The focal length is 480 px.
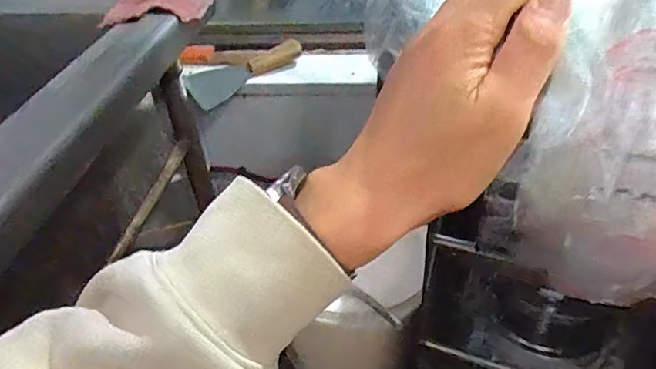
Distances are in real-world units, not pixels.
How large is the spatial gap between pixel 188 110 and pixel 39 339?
64.3cm

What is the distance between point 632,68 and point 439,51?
0.264 feet

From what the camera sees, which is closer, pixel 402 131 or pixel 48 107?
pixel 402 131

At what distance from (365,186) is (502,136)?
0.066m

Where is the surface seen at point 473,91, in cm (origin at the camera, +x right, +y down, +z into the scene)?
(6.5, -4.2, 21.3)

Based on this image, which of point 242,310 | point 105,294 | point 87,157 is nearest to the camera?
point 242,310

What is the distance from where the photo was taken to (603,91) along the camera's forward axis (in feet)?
0.688

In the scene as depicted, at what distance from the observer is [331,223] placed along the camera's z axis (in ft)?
0.741

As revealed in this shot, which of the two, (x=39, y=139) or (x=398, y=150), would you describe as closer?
(x=398, y=150)

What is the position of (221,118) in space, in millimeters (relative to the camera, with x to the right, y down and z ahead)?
(-188, -117, 838)

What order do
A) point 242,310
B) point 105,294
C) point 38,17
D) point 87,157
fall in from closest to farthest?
point 242,310 < point 105,294 < point 87,157 < point 38,17

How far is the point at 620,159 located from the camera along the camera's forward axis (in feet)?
0.678

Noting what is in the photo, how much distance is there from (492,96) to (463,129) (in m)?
0.018

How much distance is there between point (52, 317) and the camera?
214 millimetres

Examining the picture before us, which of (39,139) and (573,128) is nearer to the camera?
(573,128)

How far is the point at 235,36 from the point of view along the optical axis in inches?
37.55

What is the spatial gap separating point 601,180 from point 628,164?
0.040 feet

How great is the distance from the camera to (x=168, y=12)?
61.6cm

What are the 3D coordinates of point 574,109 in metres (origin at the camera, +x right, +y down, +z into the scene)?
(0.110, -0.034, 0.216)

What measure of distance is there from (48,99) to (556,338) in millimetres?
548

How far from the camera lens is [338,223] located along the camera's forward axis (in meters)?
0.225

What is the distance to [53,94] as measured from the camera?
1.557ft

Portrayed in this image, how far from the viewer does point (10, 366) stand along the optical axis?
0.206m
